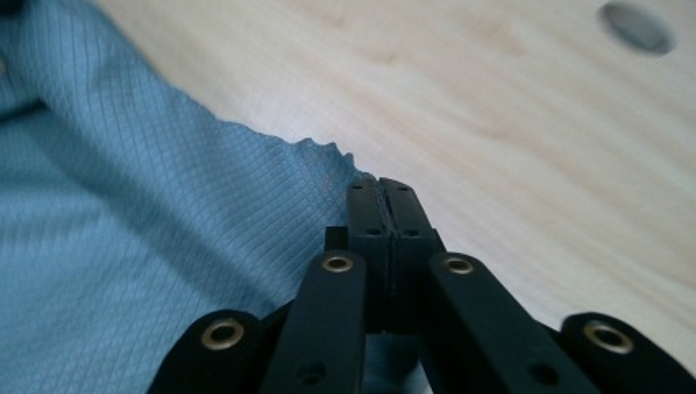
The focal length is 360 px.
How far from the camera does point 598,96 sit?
19.2 centimetres

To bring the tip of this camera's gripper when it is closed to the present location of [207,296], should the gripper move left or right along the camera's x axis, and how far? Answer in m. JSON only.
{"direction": "left", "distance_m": 0.046}

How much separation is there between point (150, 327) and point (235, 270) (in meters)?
0.025

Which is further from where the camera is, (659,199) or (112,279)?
(659,199)

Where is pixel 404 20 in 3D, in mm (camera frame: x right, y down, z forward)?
(31, -95, 191)

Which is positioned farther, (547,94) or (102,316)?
(547,94)

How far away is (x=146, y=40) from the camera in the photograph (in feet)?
0.510

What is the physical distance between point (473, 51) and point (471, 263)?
0.155 metres

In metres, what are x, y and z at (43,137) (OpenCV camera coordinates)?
(-0.093, -0.018, 0.109)

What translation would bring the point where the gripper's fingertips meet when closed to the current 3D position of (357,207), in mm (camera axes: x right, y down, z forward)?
(-6, -4, -23)

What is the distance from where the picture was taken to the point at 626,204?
0.161 meters

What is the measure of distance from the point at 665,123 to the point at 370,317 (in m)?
0.211

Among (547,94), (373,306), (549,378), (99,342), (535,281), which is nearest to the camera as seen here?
(549,378)

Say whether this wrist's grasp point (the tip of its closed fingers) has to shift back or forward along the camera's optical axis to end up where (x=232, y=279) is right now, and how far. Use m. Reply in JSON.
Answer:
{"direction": "back", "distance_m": 0.017}

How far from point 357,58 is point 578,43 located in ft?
0.459

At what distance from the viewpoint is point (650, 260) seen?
149 millimetres

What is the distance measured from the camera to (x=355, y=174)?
122 mm

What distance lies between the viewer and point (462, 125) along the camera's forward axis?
0.165 metres

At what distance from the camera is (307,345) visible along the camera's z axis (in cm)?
5.1

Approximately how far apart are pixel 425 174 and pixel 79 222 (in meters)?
0.119

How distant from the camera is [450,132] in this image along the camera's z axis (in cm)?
16.2

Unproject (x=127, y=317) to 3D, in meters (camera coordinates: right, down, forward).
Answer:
(-0.060, 0.033, 0.097)

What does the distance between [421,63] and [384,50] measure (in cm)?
1.9

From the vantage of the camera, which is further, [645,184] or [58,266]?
[645,184]

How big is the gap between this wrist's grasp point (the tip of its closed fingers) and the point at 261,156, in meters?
0.041

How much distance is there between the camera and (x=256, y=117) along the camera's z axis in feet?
0.483

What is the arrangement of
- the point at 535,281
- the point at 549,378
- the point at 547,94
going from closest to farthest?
the point at 549,378 → the point at 535,281 → the point at 547,94
